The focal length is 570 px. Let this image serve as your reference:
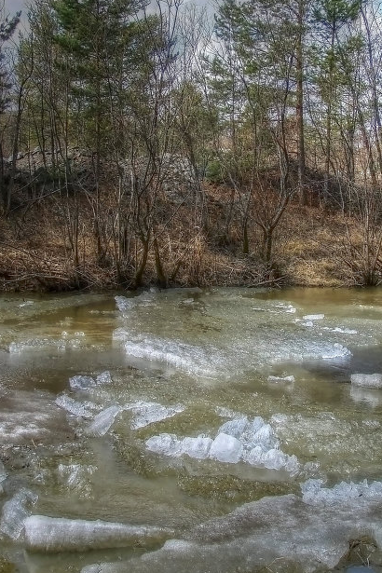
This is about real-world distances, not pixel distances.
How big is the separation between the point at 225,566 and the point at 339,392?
11.0 feet

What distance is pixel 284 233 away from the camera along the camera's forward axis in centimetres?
1819

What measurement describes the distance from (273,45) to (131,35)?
3.80 meters

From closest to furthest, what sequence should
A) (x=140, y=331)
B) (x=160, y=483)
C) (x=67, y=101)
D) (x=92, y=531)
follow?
(x=92, y=531) < (x=160, y=483) < (x=140, y=331) < (x=67, y=101)

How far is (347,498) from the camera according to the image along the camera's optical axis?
3.82 meters

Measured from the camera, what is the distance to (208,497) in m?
3.85

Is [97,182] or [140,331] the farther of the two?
[97,182]

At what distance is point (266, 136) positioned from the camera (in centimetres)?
1779

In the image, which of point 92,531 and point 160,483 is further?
point 160,483

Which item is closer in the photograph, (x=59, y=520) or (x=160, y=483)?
(x=59, y=520)

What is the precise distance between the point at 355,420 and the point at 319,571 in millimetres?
2369

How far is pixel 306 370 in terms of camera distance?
22.5 ft

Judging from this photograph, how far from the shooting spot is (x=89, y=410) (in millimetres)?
5441

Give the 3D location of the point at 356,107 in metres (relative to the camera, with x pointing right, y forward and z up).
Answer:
(4.44, 15.27, 4.81)

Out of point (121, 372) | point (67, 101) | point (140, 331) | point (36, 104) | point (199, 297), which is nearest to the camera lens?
point (121, 372)

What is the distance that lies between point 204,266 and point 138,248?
1658mm

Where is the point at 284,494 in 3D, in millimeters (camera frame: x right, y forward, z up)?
(639, 3912, -1417)

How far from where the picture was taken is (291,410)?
5488mm

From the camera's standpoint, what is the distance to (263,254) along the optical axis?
1483cm

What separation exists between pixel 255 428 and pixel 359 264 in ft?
34.3

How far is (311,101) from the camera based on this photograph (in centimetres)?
2174

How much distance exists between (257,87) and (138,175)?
16.1 feet

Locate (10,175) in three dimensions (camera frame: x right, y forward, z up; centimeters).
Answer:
(-677, 2142, 416)
